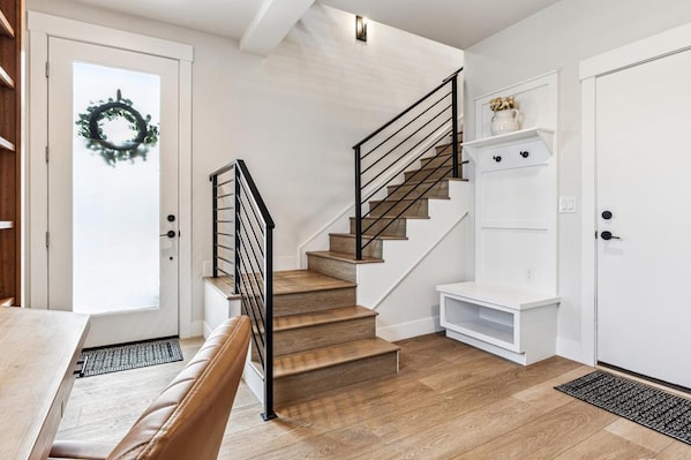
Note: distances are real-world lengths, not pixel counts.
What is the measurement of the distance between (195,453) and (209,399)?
0.19ft

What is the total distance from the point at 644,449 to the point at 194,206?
10.7 ft

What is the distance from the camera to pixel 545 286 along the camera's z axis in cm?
302

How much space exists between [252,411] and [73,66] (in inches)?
109

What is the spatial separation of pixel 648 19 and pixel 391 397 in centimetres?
282

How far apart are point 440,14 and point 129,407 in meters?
3.48

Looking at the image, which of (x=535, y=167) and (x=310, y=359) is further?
(x=535, y=167)

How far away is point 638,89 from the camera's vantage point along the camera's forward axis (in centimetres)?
247

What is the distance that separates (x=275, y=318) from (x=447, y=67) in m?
3.80

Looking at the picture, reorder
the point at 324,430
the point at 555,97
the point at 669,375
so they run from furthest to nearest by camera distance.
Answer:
the point at 555,97 > the point at 669,375 > the point at 324,430

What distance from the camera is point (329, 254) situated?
141 inches

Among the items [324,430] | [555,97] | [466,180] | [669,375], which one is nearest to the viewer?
[324,430]

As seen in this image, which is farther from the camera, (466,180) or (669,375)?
(466,180)

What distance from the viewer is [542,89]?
3.02m

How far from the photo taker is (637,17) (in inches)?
97.5

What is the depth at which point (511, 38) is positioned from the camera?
327cm

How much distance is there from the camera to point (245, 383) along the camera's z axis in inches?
97.6

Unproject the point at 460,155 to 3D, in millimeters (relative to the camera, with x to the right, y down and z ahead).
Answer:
(1156, -752, 3887)

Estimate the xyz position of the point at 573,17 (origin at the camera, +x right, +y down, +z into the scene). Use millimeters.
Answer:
(1660, -1543, 2817)

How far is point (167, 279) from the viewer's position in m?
3.19

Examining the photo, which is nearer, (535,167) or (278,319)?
(278,319)

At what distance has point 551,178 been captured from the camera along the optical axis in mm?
2951

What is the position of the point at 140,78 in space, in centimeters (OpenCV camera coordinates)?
(-164, -121, 308)
